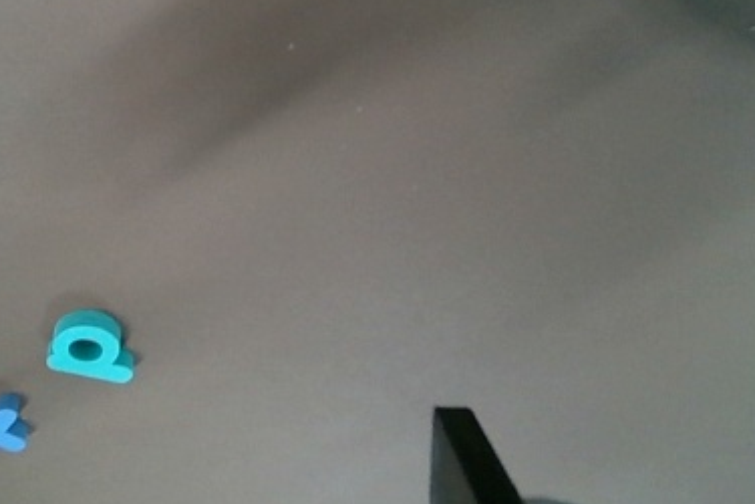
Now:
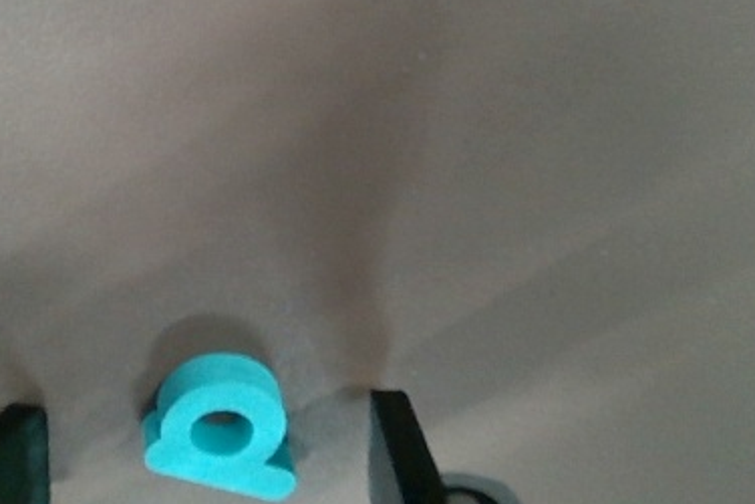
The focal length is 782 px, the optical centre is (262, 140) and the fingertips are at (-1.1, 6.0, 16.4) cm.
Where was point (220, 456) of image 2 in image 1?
[87, 361]
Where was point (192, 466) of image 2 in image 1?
[73, 366]
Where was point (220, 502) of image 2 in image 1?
[92, 384]
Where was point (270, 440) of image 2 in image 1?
[113, 352]
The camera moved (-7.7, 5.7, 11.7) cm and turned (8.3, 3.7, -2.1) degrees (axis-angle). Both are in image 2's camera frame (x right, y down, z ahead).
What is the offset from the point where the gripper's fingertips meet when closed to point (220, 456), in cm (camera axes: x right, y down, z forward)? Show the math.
Match in image 1: (87, 361)
Lens distortion: small
Without the rotation = (87, 361) rotated by (-8.3, -3.7, 2.1) degrees = (11, 487)
Shift in x = 11 − 220 = -209 px
Pixels from centre = 11 − 262 = -251 px
Depth = (focal length × move right − pixels from centre × move ahead) ÷ shift = (782 × (-7.7) − (-251) × 11.7) ÷ (-209) = (-6021.4 − (-2936.7)) ÷ (-209) = -3084.7 ÷ (-209) = 14.8 cm
Right of the camera = (x − centre x) × depth ÷ focal length = (220 − 262) × 14.8 ÷ 782 = -0.8 cm
Down from the camera = (y − centre y) × depth ÷ focal length = (456 − 140) × 14.8 ÷ 782 = 6.0 cm
Offset = (right, down, depth) − fingertips = (-0.8, 6.0, 14.8) − (-1.1, 6.0, 16.4) = (0.3, 0.0, -1.6) cm
Between the fingers? yes
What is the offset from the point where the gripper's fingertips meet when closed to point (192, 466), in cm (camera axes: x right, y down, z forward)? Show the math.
Match in image 1: (73, 366)
Lens distortion: small
Without the rotation = (73, 366) rotated by (-8.3, -3.7, 2.1) degrees = (-5, 492)
Shift in x = -5 − 192 = -197 px
Pixels from centre = -5 − 262 = -267 px
Depth = (focal length × move right − pixels from centre × move ahead) ÷ shift = (782 × (-7.7) − (-267) × 11.7) ÷ (-197) = (-6021.4 − (-3123.9)) ÷ (-197) = -2897.5 ÷ (-197) = 14.7 cm
Right of the camera = (x − centre x) × depth ÷ focal length = (192 − 262) × 14.7 ÷ 782 = -1.3 cm
Down from the camera = (y − centre y) × depth ÷ focal length = (466 − 140) × 14.7 ÷ 782 = 6.1 cm
Offset = (right, down, depth) − fingertips = (-1.3, 6.1, 14.7) − (-1.1, 6.0, 16.4) = (-0.2, 0.1, -1.7) cm
Between the fingers? yes
